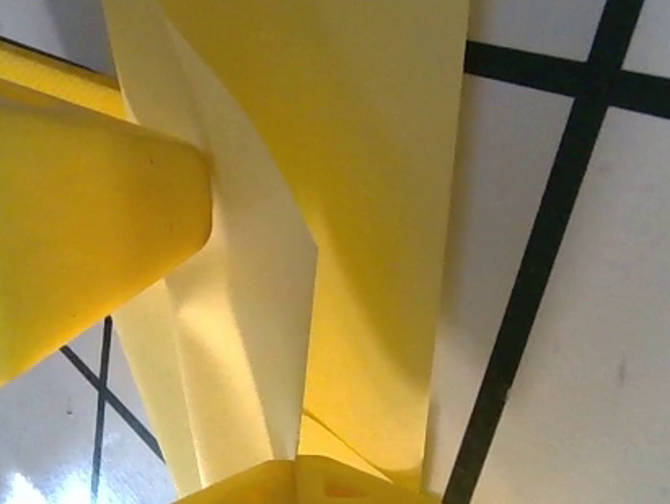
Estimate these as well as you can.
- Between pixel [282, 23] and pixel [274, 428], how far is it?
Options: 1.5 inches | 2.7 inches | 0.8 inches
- 2.7 inches
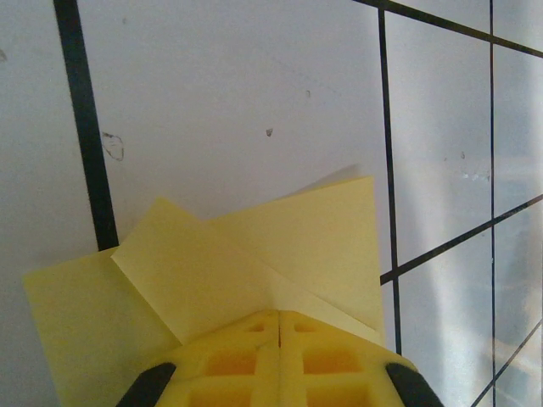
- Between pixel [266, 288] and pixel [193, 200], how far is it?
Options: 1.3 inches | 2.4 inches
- 1.3 inches
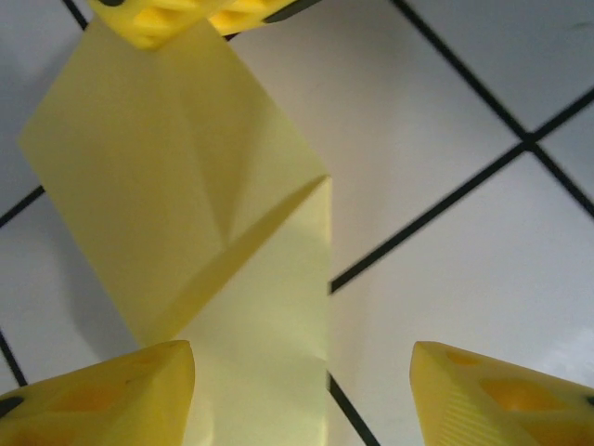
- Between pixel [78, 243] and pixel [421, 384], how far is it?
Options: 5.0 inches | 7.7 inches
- 5.0 inches
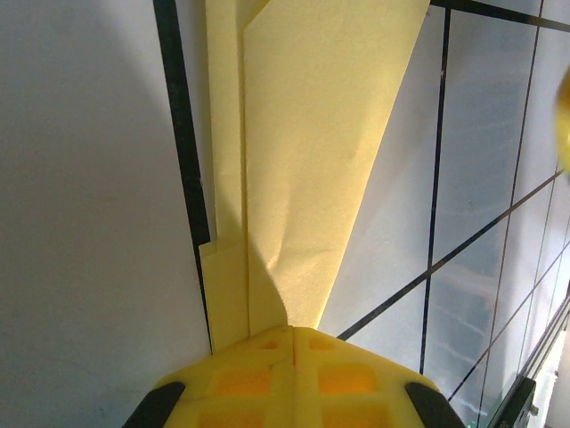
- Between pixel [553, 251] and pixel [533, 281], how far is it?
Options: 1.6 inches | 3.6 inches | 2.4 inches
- 2.4 inches
